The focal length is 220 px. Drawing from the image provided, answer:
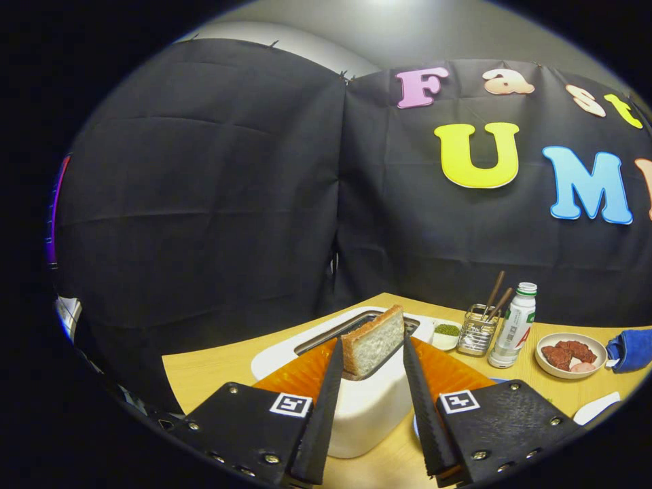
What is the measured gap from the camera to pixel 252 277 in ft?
2.814

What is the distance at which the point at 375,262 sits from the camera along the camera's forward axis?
0.918 meters

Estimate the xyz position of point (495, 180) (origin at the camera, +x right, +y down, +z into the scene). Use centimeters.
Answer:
(55.1, -26.0, 56.0)

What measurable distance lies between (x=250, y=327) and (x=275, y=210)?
0.560 m

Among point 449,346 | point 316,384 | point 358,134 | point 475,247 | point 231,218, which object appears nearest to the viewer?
point 316,384

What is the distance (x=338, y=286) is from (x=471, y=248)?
66.4 cm

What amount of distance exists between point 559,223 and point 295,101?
4.131ft

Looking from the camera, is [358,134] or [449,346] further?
[358,134]

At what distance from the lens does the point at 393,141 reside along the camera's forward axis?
85.6 centimetres

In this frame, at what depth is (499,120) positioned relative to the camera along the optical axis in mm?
521

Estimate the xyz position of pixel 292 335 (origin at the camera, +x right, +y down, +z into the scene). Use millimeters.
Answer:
(-101, 273, 548)

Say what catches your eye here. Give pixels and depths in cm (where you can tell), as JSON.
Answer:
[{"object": "chopstick holder", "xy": [478, 331], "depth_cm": 35.8}, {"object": "bottle", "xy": [515, 326], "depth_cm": 26.2}, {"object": "blue cloth", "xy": [634, 348]}, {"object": "white toaster", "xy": [367, 401], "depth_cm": 11.9}]

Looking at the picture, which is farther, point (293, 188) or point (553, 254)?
point (293, 188)

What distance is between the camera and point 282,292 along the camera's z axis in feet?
3.080

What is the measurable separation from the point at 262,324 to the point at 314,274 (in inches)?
14.18

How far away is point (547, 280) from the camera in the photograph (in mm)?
420

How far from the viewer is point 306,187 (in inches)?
38.59

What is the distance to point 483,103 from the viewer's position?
1.833 feet
